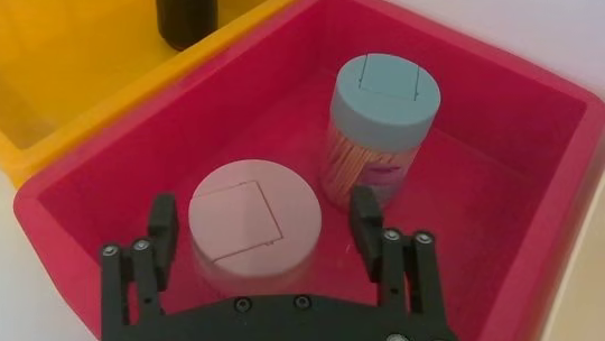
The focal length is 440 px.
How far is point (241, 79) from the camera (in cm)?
25.8
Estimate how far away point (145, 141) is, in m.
0.22
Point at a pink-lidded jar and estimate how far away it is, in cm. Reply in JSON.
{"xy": [254, 217], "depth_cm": 16.0}
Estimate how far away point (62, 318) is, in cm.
21.3
